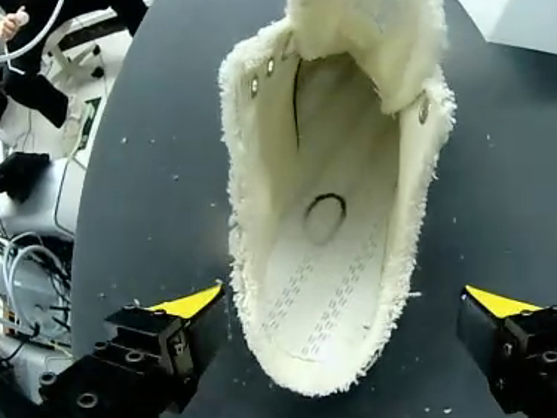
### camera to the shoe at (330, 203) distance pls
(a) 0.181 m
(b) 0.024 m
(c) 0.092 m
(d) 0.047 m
(a)

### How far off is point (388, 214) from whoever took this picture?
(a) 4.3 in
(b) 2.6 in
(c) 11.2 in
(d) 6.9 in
(d)

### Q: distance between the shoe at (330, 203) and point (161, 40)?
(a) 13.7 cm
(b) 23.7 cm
(b)

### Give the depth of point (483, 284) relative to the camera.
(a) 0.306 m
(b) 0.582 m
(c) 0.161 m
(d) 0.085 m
(c)

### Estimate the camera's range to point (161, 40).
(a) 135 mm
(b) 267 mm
(b)

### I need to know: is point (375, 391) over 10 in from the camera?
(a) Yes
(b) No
(b)

